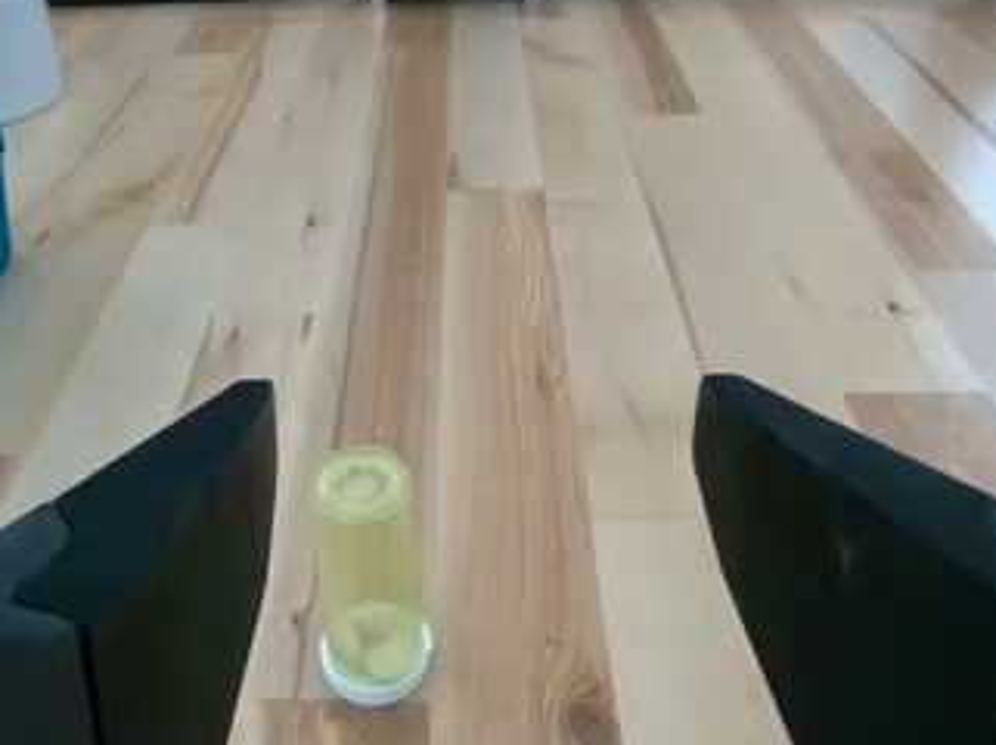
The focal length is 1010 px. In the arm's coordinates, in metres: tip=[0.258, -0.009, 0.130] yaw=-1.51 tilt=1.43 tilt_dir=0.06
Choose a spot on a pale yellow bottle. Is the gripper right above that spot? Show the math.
Pale yellow bottle: at (364, 575)
Going straight down, the gripper lands: below the picture
Error right in the picture ≈ -0.022 m
Error up in the picture ≈ 0.076 m
Picture right, in the arm's axes = (cos(yaw), sin(yaw)) = (cos(-1.51), sin(-1.51)) = (0.061, -0.998)
Picture up, in the arm's axes = (-sin(yaw), cos(yaw)) = (0.998, 0.061)
Move = error right · picture right + error up · picture up = -0.022 · (0.061, -0.998) + 0.076 · (0.998, 0.061) = (0.075, 0.027) m
Goal = tip + move = (0.258, -0.009) + (0.075, 0.027) = (0.333, 0.018) m
Distance to move = √(0.075² + 0.027²) = 0.080 m
Lined up (within 0.02 m)? 0.080 ≥ 0.02, so no
